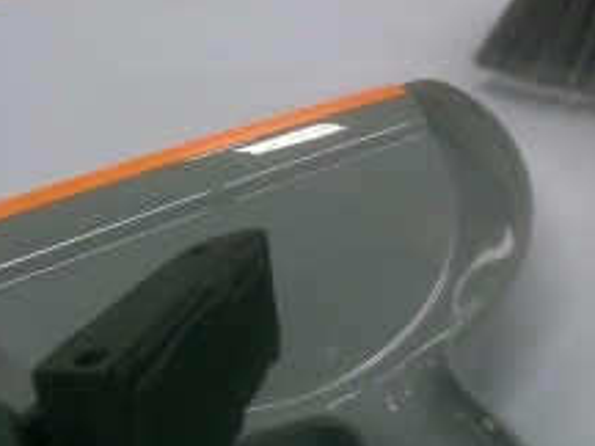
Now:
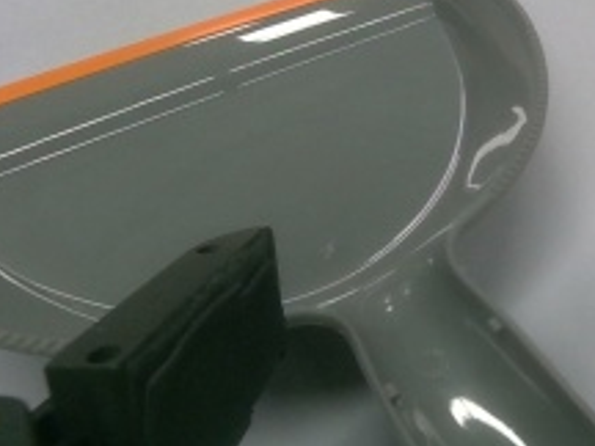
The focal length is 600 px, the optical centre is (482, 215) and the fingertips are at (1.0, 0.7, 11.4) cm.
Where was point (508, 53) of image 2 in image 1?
[495, 169]
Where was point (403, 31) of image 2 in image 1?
[398, 146]
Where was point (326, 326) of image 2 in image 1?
[334, 426]
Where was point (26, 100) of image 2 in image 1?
[45, 207]
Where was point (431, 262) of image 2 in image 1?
[431, 365]
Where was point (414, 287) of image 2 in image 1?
[415, 388]
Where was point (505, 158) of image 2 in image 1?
[495, 272]
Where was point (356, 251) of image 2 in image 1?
[358, 354]
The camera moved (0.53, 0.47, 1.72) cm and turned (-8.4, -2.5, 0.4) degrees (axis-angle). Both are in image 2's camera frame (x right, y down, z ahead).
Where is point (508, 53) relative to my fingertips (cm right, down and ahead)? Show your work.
Same point in image 1: (495, 169)
Lens distortion: small
Corrected for the turn = (495, 169) rotated by (8.4, 2.5, -0.4) degrees = (521, 78)
Shift in y = 78 − 53 = 25 px
Pixels from centre = 78 − 215 = -137 px
Depth = (focal length × move down − pixels from centre × move ahead) ÷ shift = (600 × 0.47 − (-137) × 1.72) ÷ 25 = (282 − (-235.64)) ÷ 25 = 517.64 ÷ 25 = 20.7 cm
Right of the camera = (x − centre x) × depth ÷ focal length = (508 − 482) × 20.7 ÷ 600 = 0.9 cm
Down from the camera = (y − centre y) × depth ÷ focal length = (53 − 215) × 20.7 ÷ 600 = -5.6 cm
Offset = (right, down, depth) − fingertips = (0.9, -5.6, 20.7) − (1.0, 0.7, 11.4) = (-0.1, -6.3, 9.3) cm
Between the fingers? no
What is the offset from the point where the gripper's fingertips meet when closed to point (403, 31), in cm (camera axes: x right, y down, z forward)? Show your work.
Same point in image 1: (398, 146)
Lens distortion: small
Corrected for the turn = (398, 146) rotated by (8.4, 2.5, -0.4) degrees = (422, 56)
Shift in y = 56 − 31 = 25 px
Pixels from centre = 56 − 215 = -159 px
Depth = (focal length × move down − pixels from centre × move ahead) ÷ shift = (600 × 0.47 − (-159) × 1.72) ÷ 25 = (282 − (-273.48)) ÷ 25 = 555.48 ÷ 25 = 22.2 cm
Right of the camera = (x − centre x) × depth ÷ focal length = (403 − 482) × 22.2 ÷ 600 = -2.9 cm
Down from the camera = (y − centre y) × depth ÷ focal length = (31 − 215) × 22.2 ÷ 600 = -6.8 cm
Offset = (right, down, depth) − fingertips = (-2.9, -6.8, 22.2) − (1.0, 0.7, 11.4) = (-3.9, -7.5, 10.8) cm
Between the fingers? no
